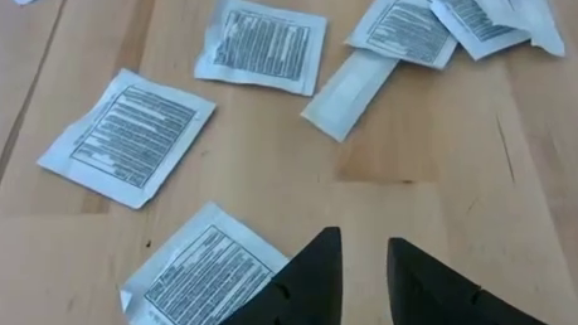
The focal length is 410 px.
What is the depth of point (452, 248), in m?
0.16
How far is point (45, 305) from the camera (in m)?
0.14
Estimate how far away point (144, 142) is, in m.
0.17
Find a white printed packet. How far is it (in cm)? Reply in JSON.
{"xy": [116, 153], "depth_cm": 16.5}
